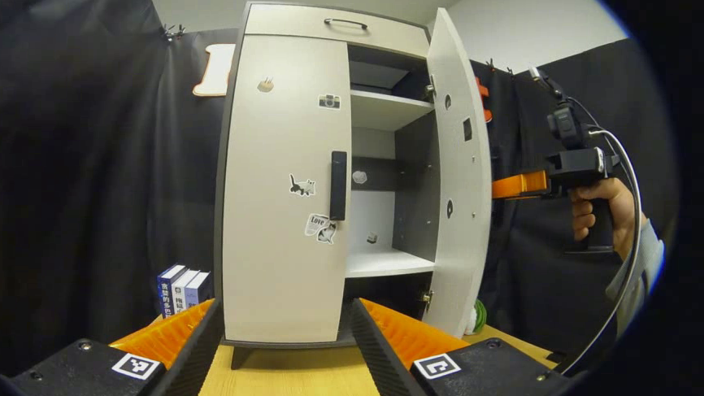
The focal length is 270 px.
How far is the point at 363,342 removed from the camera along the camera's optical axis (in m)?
0.126

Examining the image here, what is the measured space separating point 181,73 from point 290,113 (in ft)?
2.359

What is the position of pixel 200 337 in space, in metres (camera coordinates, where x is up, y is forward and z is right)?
(-0.077, 0.091, -0.066)

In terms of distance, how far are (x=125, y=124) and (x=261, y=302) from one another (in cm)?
73.7

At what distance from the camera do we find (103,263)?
18.30 inches

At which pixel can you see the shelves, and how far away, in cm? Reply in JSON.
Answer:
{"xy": [386, 263], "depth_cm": 63.2}

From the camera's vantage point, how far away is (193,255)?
0.799 m

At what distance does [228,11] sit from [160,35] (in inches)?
15.45

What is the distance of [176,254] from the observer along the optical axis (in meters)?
0.773

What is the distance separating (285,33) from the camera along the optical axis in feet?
1.568

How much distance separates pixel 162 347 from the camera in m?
0.071

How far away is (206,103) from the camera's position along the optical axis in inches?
31.43

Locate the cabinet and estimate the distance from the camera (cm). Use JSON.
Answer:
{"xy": [288, 177], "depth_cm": 47.4}

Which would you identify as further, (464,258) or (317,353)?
(317,353)

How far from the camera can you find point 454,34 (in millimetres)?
433

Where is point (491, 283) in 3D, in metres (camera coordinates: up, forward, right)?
(-0.406, 0.951, 0.623)

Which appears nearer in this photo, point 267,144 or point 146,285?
point 267,144

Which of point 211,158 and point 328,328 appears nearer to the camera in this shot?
point 328,328

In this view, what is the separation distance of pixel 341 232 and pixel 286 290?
0.571ft
